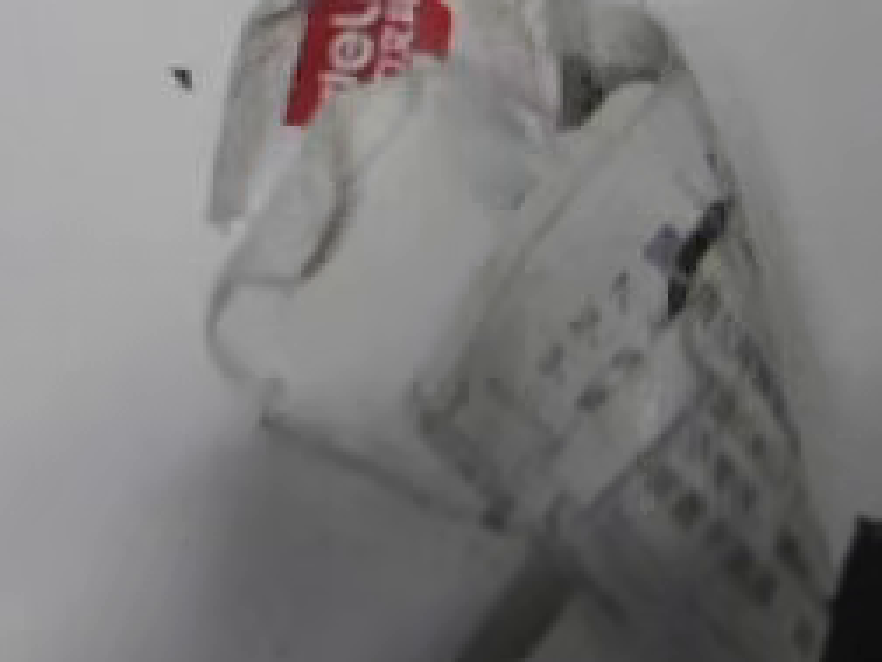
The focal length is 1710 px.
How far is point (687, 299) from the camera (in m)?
0.148
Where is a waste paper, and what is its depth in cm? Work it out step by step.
Pixel: (519, 348)
Opposite edges: (344, 472), (790, 261)
Size in the image = √((790 − 344)² + (472 − 261)²) = 493 px
Actual size ≈ 4.8 cm
Depth = focal length × actual size ÷ size in the image = 1710 × 4.8 ÷ 493 = 16.6 cm
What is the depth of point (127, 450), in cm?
16.9
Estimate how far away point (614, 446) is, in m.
0.149
